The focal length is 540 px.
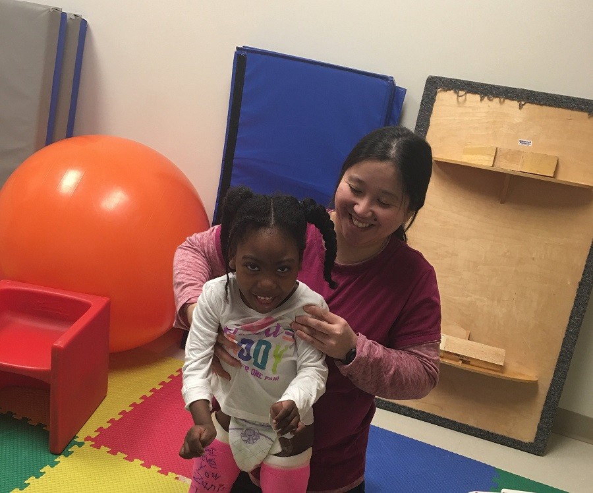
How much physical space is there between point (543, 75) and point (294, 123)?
109cm

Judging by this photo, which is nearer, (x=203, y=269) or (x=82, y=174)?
(x=203, y=269)

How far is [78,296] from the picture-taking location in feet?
6.72

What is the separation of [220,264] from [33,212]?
1.06 metres

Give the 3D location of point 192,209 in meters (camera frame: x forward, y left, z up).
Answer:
(2.44, 0.47, 0.17)

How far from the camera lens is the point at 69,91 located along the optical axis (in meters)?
2.78

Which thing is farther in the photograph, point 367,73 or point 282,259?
point 367,73

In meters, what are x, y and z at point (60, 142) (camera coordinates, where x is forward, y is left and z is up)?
(2.36, 1.03, 0.46)

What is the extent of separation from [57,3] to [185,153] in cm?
102

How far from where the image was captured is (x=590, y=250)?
2.29m

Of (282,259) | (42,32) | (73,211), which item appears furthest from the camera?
(42,32)

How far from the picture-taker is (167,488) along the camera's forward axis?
5.80 ft

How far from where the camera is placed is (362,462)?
4.66 ft

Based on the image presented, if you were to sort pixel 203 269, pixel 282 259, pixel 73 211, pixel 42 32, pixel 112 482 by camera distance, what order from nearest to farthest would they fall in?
pixel 282 259 → pixel 203 269 → pixel 112 482 → pixel 73 211 → pixel 42 32

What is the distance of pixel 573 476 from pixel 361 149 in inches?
72.7

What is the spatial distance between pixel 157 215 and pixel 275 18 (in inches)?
43.8

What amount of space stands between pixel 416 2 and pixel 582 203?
44.4 inches

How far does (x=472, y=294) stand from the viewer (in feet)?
8.04

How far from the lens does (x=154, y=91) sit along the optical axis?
2.80 metres

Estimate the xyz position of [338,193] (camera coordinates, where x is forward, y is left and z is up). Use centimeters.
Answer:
(126, -10, 12)

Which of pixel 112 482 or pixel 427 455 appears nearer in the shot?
pixel 112 482

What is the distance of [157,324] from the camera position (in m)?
2.30

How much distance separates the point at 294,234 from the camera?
3.43 feet
